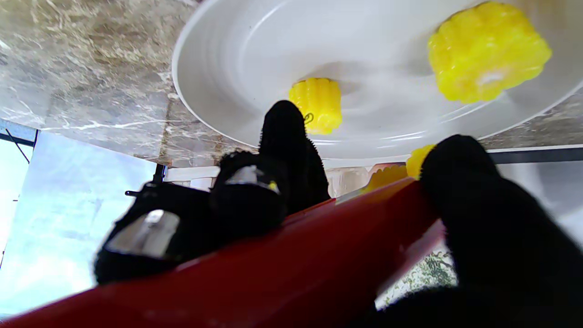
What's the 3D distance the spot at pixel (68, 115) to the spot at pixel (94, 165), in m?
2.10
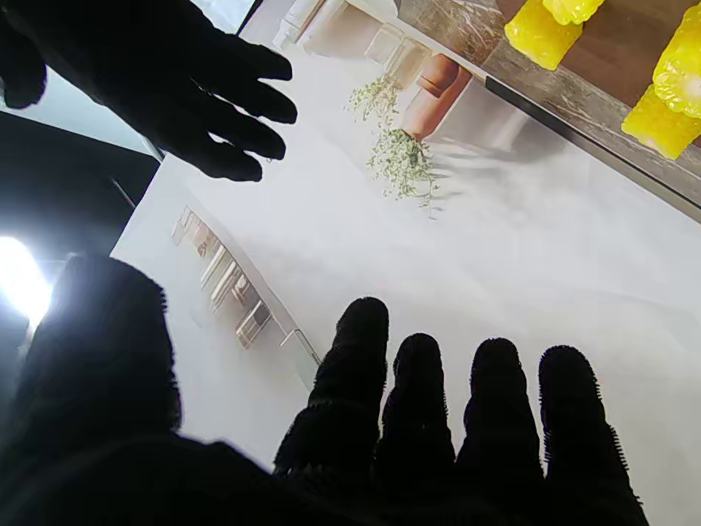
What's the 3D distance the spot at pixel (244, 188) to the spot at pixel (1, 340), in m?
2.24
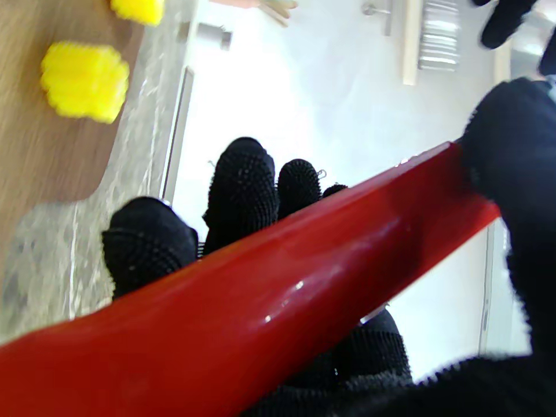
What's the 3D distance the corn chunk at (84, 81) to the spot at pixel (496, 52), in m?
0.86
